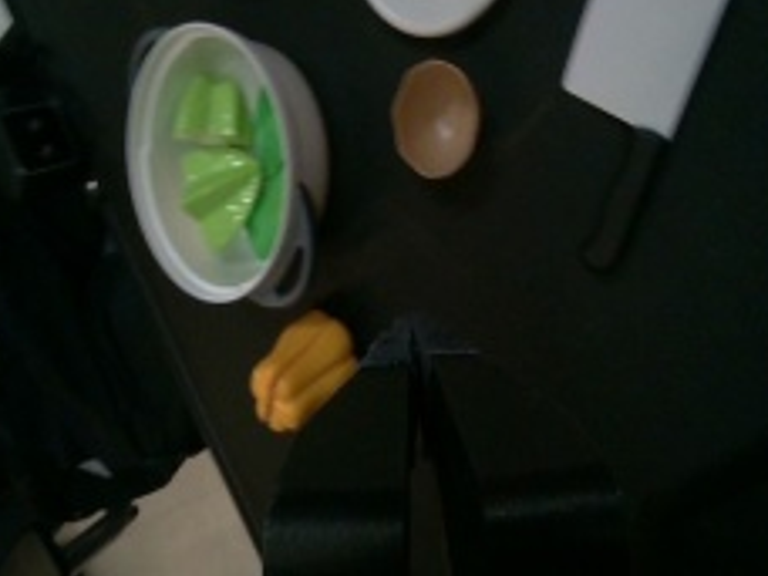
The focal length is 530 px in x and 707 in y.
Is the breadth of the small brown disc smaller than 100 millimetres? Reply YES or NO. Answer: YES
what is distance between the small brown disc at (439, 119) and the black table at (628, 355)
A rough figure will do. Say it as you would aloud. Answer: one hundred thirty-four millimetres
